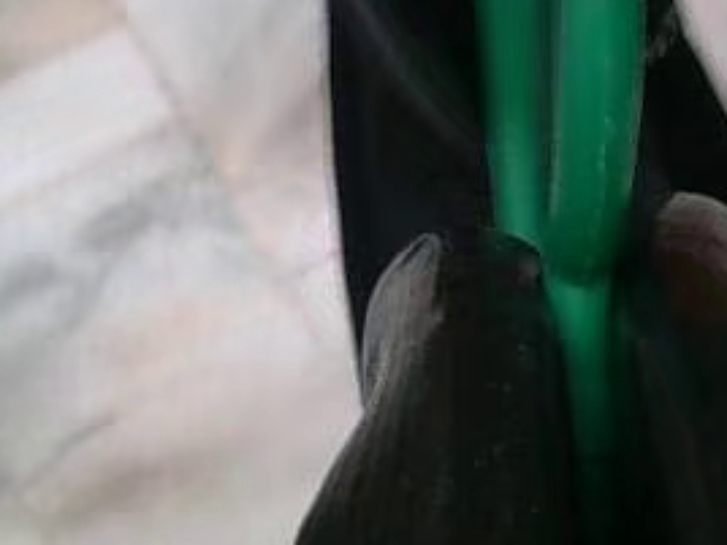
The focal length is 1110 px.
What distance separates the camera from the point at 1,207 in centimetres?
97.9

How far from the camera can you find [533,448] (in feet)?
0.210

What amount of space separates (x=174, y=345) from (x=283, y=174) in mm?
161

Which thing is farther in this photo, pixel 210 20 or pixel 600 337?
pixel 210 20

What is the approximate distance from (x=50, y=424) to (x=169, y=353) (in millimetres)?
114

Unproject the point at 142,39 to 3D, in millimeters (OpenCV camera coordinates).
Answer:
(-191, -204, 970)

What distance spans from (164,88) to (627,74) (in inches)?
35.87

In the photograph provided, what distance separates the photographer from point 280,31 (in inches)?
36.60

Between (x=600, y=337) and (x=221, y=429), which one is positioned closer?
(x=600, y=337)

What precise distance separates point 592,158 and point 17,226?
3.107ft

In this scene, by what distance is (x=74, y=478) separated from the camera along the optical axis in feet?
2.967

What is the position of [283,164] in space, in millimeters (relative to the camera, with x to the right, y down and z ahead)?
(-64, -89, 903)

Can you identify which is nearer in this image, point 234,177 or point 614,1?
point 614,1

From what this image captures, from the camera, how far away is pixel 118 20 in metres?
0.983

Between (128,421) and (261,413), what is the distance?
0.368 ft

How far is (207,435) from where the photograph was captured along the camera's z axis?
0.876 metres

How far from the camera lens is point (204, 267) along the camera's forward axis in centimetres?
90.6

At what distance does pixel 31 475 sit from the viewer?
0.917 meters

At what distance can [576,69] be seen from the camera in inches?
2.90

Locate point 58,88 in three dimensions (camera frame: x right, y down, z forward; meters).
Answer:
(-0.266, -0.163, 0.987)

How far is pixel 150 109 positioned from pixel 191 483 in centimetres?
31.6
